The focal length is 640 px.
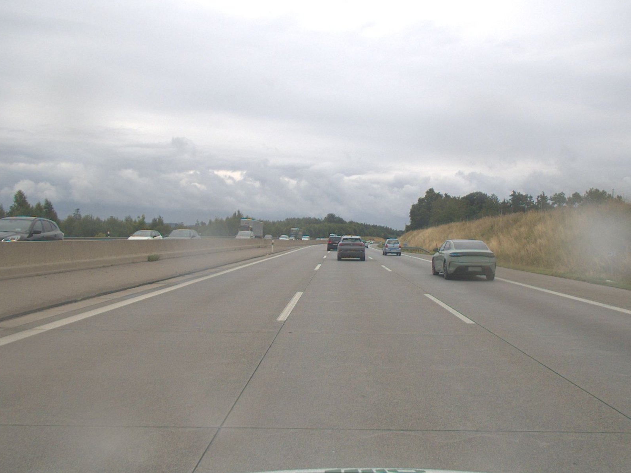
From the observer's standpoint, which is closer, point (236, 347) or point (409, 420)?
point (409, 420)

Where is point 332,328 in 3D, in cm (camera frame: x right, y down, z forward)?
(29, 148, 1065)

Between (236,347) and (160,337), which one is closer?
(236,347)

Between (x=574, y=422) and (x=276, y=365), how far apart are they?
352cm

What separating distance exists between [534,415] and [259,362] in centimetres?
346

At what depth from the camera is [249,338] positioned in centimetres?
959

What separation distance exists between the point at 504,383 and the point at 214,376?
3.13 m

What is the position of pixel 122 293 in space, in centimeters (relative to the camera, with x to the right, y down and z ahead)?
(-509, 142, 1706)

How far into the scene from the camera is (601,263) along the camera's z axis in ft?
101

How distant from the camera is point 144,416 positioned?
543 centimetres

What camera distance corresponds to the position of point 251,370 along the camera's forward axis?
7.40 m

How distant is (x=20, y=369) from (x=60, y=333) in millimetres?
2687

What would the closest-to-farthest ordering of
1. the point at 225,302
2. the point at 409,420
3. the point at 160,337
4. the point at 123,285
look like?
the point at 409,420 → the point at 160,337 → the point at 225,302 → the point at 123,285

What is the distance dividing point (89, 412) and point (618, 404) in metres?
4.75

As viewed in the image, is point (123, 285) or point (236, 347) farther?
point (123, 285)

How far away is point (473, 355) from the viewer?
822 centimetres

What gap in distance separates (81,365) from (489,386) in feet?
15.3

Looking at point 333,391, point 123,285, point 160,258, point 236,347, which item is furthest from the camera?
point 160,258

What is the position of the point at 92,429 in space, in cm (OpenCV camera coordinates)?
(-174, 144, 505)

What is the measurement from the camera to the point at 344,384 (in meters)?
6.57

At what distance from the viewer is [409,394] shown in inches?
244

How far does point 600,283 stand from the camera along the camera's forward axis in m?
22.1

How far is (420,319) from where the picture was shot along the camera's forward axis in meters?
11.9
